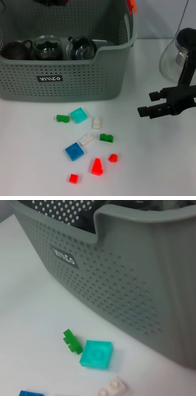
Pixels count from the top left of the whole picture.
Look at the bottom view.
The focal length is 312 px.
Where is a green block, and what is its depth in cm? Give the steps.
Pixel: (72, 341)
Edge pixels: (65, 331), (80, 354)
Apparent size = √((80 - 65)² + (354 - 331)²) = 27 px
Real size ≈ 3.4 cm
Distance = focal length · real size / apparent size = 312 · 3.4 / 27 = 39.3 cm
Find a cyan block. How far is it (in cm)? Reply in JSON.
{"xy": [96, 354], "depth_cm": 36.5}
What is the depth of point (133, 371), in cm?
34.2
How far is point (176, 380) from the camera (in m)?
0.317
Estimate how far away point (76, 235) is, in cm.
28.0
